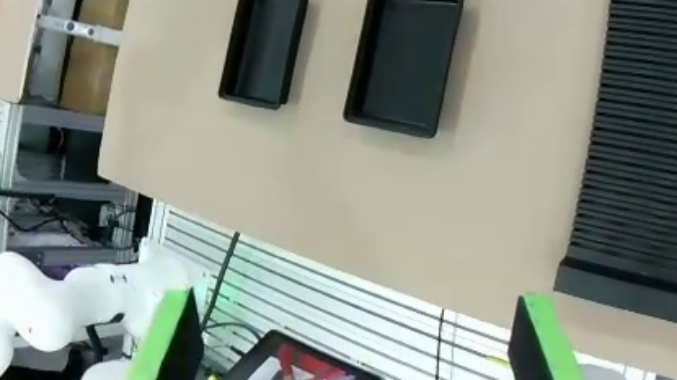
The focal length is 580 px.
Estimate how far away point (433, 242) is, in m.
0.716
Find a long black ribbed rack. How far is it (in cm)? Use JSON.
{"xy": [668, 155], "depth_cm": 54.3}
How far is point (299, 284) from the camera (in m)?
0.997
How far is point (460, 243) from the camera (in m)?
0.696
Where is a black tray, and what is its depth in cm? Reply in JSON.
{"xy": [397, 93], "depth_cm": 76.4}
